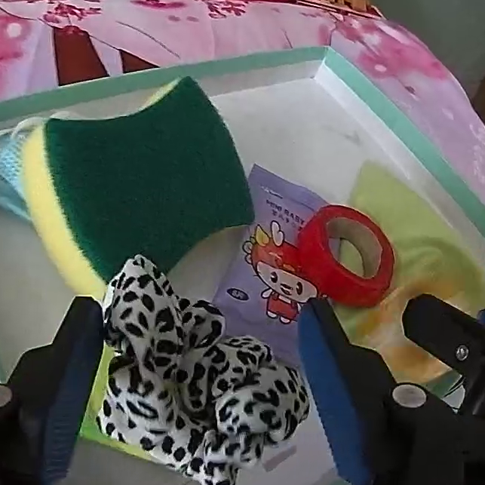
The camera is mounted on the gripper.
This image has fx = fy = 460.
Is the green-and-yellow sponge at (x=151, y=179) more than 10 cm in width? True or false?
False
Seen from the camera, which is farther off, the black-and-white scrunchie at (x=201, y=401) or the green-and-yellow sponge at (x=151, y=179)?
The green-and-yellow sponge is farther.
